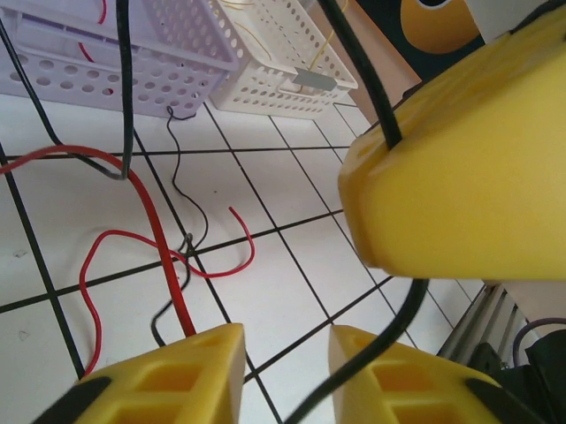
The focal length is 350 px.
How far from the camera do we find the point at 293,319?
29.9 cm

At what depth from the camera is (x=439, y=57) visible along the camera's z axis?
2.114ft

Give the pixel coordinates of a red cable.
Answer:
[159, 243]

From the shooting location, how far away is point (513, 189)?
0.144ft

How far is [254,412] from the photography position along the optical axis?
23.5cm

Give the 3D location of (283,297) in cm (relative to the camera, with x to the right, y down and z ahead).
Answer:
(0.2, 7.3, 30.6)

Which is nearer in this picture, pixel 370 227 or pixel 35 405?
pixel 370 227

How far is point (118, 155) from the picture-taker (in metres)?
0.283

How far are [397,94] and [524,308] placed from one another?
1.526ft

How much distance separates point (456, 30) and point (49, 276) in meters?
0.714

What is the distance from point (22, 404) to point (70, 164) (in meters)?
0.156

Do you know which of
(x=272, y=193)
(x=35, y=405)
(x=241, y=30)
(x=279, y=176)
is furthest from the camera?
(x=241, y=30)

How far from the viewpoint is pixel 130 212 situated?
26.1 cm

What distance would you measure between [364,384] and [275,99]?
404 mm

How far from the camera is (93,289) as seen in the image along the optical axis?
21.6cm

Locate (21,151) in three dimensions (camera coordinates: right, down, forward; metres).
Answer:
(-0.177, -0.043, 0.236)

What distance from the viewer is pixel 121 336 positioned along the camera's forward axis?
211 millimetres

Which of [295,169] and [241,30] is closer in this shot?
[295,169]
